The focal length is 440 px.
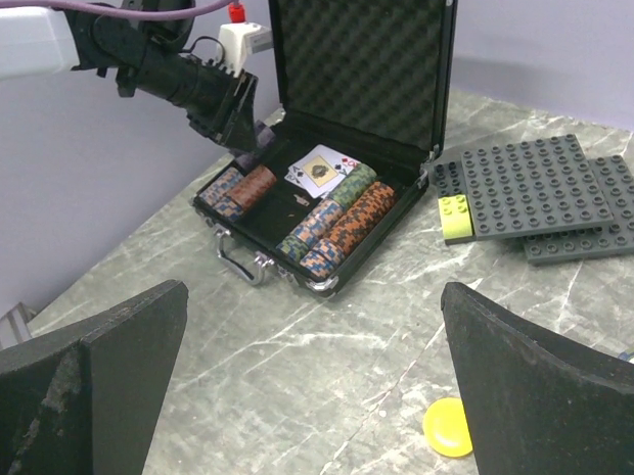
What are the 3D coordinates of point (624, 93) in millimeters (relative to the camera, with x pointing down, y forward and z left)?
(-170, 508, -363)

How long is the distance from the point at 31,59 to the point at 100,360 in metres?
0.405

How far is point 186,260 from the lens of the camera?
651 mm

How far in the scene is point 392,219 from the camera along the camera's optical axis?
53.3 centimetres

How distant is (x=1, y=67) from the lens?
38.0 centimetres

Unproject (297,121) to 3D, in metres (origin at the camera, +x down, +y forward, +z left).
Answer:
(-0.185, 0.707, 0.031)

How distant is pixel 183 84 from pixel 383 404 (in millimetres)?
415

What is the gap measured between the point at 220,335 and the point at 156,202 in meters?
0.347

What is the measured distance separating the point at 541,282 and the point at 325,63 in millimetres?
406

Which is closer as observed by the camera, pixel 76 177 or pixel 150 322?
pixel 150 322

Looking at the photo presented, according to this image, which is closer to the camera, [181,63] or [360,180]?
[181,63]

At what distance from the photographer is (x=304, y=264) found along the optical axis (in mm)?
509

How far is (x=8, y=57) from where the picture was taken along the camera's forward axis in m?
0.381

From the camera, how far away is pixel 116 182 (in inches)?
28.72

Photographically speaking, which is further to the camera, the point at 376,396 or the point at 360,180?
the point at 360,180

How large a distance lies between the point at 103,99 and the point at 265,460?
0.551 meters

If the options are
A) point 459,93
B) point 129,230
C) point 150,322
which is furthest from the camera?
point 129,230

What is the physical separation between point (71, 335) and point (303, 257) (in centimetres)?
44.0

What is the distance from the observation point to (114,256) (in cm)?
71.4

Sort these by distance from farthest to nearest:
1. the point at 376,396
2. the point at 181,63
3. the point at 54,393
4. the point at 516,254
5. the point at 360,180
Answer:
the point at 360,180 > the point at 181,63 > the point at 516,254 > the point at 376,396 > the point at 54,393

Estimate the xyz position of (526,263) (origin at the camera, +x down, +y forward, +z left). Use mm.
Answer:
(27, 466, -223)

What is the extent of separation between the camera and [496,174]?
0.489m

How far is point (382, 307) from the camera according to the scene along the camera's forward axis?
0.492 metres
